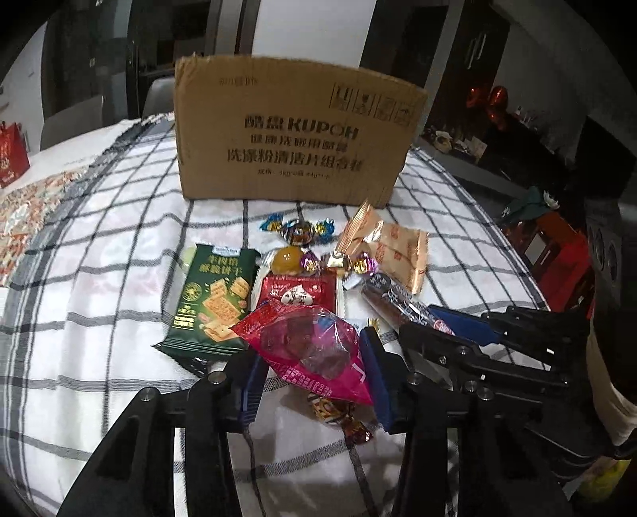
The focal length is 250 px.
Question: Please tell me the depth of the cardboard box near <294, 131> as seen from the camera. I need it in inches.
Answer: about 7.6 in

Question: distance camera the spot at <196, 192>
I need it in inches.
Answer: about 8.9 in

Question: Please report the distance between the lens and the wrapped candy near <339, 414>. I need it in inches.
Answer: about 4.6 in

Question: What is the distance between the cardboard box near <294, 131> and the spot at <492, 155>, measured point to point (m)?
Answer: about 3.077 m

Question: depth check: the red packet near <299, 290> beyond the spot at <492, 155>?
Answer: no

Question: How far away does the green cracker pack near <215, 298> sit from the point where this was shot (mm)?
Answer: about 146 mm

